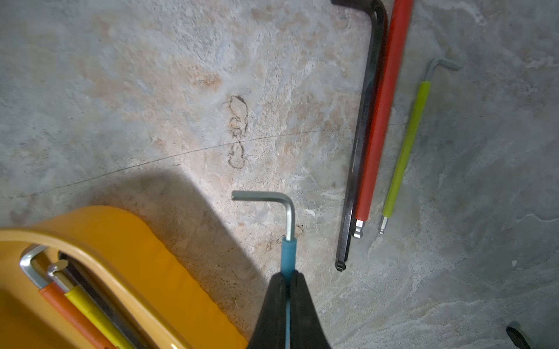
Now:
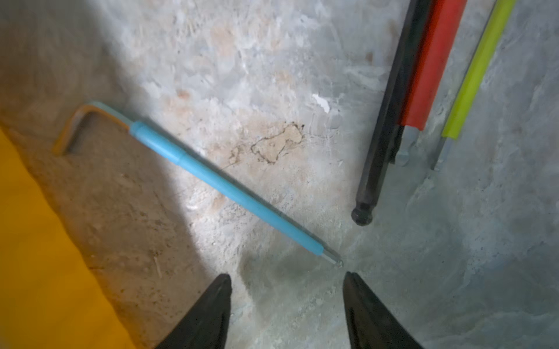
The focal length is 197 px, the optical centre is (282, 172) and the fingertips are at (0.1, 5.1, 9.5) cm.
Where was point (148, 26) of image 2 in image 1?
[223, 199]
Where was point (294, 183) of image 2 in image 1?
[301, 253]
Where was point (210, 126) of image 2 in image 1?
[255, 235]
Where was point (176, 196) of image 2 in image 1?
[242, 270]
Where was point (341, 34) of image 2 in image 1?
[316, 178]
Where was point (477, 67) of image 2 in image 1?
[396, 178]
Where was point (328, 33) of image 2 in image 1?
[309, 179]
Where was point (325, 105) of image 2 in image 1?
[312, 213]
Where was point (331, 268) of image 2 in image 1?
[328, 293]
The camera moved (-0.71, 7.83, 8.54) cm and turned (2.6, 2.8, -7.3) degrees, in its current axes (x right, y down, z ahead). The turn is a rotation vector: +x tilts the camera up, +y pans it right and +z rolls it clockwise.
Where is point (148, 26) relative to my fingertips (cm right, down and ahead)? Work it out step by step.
In image 1: (223, 199)
Lens distortion: small
Without the rotation = (223, 199) rotated by (-2.6, -2.8, 7.3) degrees = (208, 200)
Parallax in y = 200 - 26 = 174 px
Pixels from centre = 200 - 172 = 28 px
Depth = (focal length * move down - pixels from centre * move ahead) / parallax = (197 * 7.83 - 28 * 8.54) / 174 = (1542.51 - 239.12) / 174 = 1303.39 / 174 = 7.5 cm
Right of the camera: about -5.1 cm
Down from the camera: about -5.2 cm
Offset = (right, down, depth) - fingertips = (-5.1, -5.2, 7.5) - (0.1, 5.1, 9.5) = (-5.2, -10.3, -2.0) cm
Would closing now pinch that exact spot? no
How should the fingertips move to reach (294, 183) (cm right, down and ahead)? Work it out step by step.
In image 1: (301, 253)
Lens distortion: small, but non-square pixels can throw off triangulation
Depth: about 10.4 cm
Right of the camera = (x - centre x) * depth / focal length = (294 - 282) * 10.4 / 197 = 0.6 cm
Down from the camera = (y - centre y) * depth / focal length = (183 - 172) * 10.4 / 197 = 0.6 cm
Offset = (right, down, depth) - fingertips = (0.6, 0.6, 10.4) - (0.1, 5.1, 9.5) = (0.5, -4.5, 0.9) cm
Would closing now pinch that exact spot? no
